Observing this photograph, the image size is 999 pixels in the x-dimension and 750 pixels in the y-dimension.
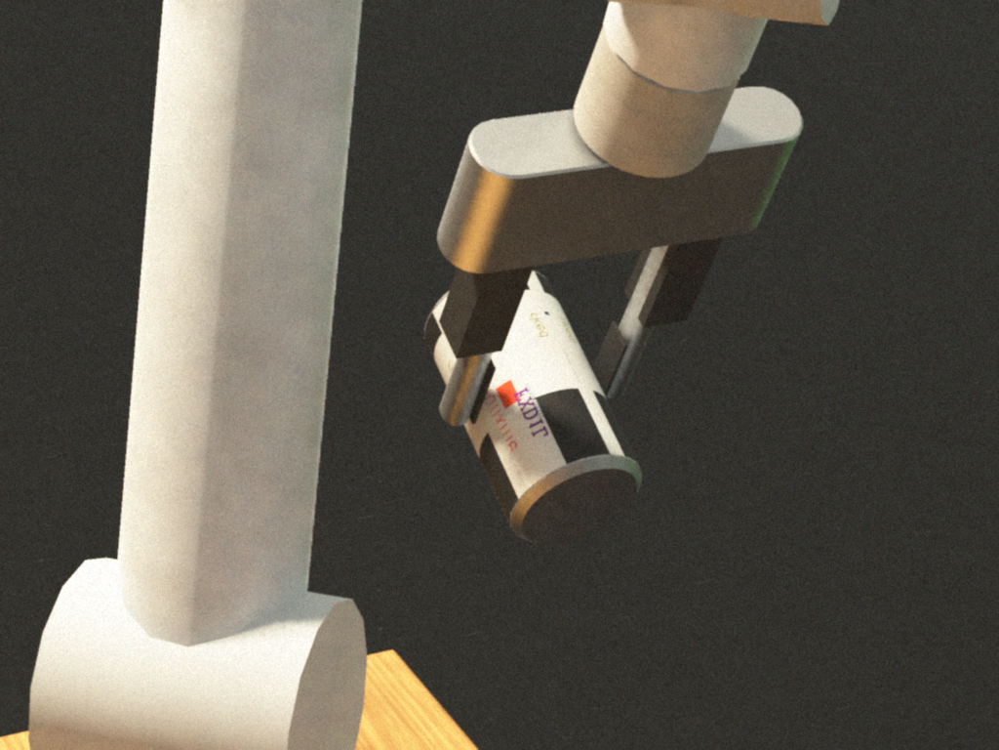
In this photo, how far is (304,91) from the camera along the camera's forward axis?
87.6 centimetres

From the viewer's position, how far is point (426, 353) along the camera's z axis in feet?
10.16

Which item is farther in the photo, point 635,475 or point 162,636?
point 635,475

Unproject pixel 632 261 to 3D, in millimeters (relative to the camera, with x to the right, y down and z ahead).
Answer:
(158, -135, 3346)

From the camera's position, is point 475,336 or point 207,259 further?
point 475,336

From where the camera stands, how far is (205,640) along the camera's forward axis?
0.90m

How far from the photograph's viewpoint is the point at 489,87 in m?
3.90

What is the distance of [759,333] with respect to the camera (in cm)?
316.5

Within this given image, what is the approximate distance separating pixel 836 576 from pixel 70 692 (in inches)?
71.71

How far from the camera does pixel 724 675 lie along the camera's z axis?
8.186ft

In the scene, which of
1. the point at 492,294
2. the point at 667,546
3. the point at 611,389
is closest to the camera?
the point at 492,294

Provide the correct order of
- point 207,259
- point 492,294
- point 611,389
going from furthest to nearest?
point 611,389 > point 492,294 > point 207,259

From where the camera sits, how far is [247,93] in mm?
870

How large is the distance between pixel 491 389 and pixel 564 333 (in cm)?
4.8

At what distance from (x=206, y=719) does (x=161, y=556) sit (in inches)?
2.12

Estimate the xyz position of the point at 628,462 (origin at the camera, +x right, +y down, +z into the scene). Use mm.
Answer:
(59, 40, 1293)

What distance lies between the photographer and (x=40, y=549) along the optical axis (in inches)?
105.29

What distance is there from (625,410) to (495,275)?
1767 millimetres

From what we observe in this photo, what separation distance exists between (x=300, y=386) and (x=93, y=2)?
3391mm

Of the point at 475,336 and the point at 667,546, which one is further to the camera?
the point at 667,546

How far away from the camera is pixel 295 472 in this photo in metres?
0.90

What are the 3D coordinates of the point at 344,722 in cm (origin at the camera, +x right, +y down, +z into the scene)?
(-5.2, 11.6, 94.2)

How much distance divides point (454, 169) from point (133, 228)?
1.456 feet
